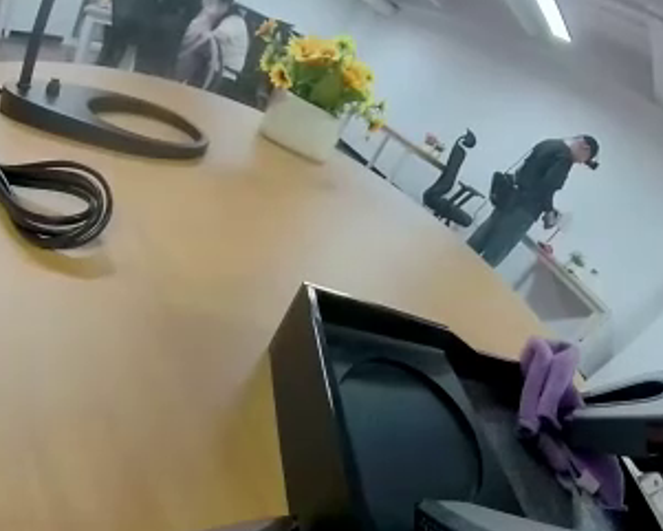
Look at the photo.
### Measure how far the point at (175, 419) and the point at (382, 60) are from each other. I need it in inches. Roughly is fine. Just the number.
216

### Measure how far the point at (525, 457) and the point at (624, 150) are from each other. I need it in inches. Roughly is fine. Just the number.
153

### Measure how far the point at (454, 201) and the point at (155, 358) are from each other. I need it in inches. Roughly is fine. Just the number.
147

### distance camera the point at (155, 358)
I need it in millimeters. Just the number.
134

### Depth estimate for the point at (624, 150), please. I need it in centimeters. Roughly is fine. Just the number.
262

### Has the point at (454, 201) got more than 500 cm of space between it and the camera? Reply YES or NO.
NO

